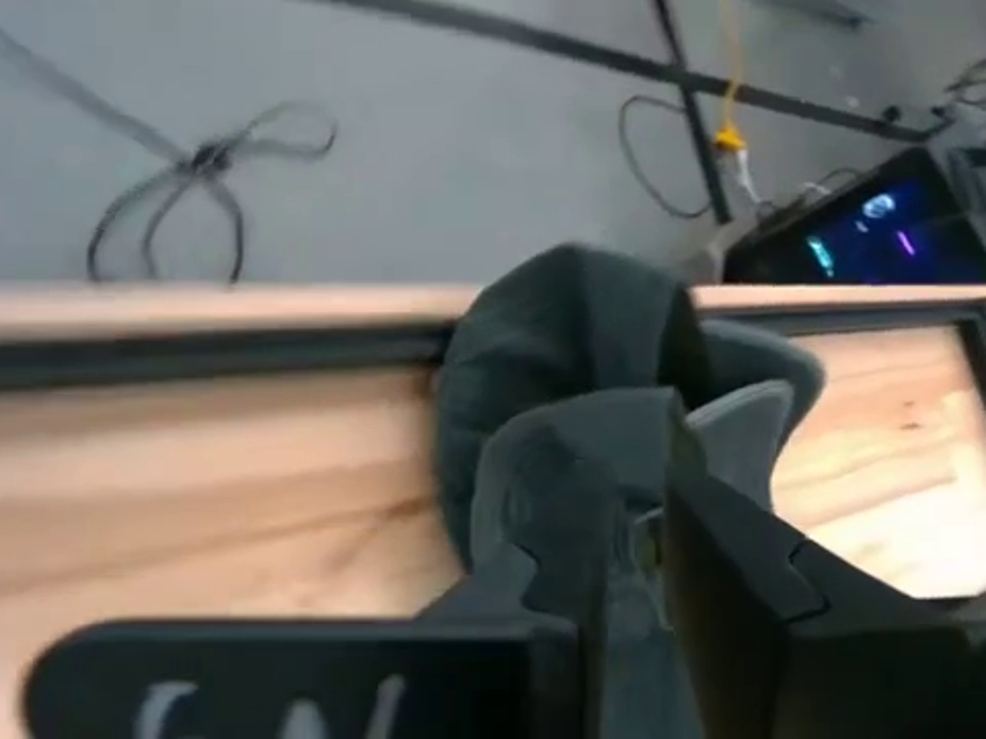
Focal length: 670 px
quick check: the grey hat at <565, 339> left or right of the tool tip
left
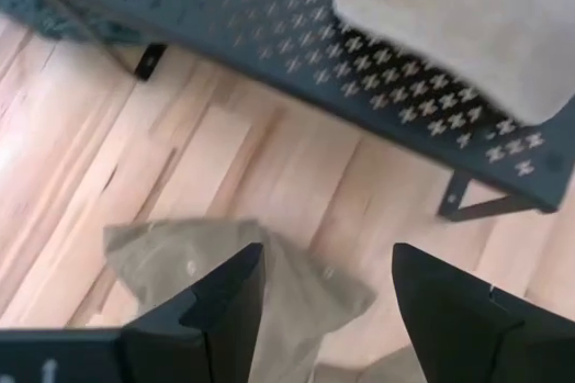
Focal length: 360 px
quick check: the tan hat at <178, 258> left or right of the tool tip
left
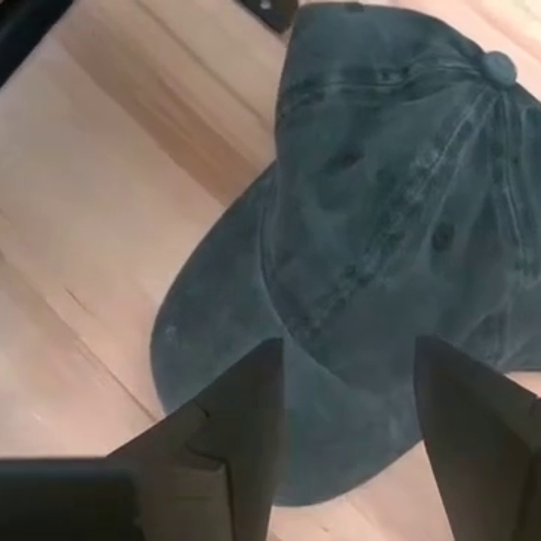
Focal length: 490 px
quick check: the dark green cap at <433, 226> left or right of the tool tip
right
